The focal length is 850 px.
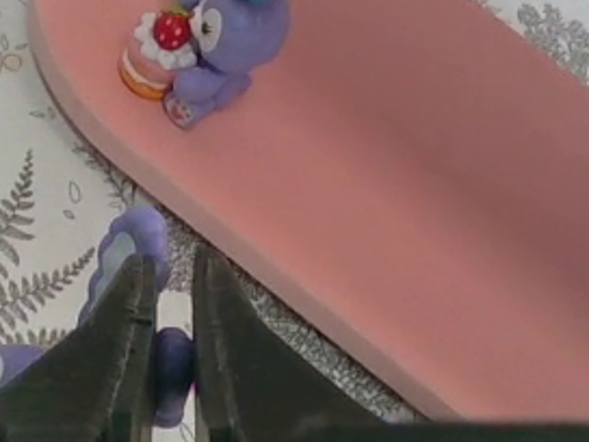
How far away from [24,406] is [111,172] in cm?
23.6

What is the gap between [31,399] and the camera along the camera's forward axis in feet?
0.266

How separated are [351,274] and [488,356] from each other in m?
0.055

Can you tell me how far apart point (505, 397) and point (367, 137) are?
10.4cm

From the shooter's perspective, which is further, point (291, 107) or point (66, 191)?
point (291, 107)

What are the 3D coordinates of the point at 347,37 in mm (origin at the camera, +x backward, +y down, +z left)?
(-349, -75, -21)

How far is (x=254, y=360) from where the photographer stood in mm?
95

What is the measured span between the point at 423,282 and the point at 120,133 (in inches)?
4.64

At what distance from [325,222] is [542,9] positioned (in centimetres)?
22.5

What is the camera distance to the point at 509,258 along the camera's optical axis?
1.082 ft

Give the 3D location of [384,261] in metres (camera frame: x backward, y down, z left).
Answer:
(-0.305, 0.013, -0.030)

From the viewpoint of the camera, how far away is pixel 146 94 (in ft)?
0.950

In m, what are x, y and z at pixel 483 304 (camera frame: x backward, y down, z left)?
(-0.315, 0.029, -0.066)

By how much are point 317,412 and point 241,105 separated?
0.237m

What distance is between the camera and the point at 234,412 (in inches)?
3.15

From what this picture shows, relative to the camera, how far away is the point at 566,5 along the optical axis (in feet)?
1.534

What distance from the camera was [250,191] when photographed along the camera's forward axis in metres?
0.294

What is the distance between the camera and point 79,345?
9.8 cm

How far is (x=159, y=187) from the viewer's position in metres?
0.289
